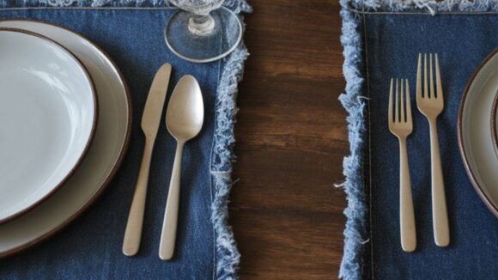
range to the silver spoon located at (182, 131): 105.8cm
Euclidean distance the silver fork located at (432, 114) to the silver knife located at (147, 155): 25.5cm
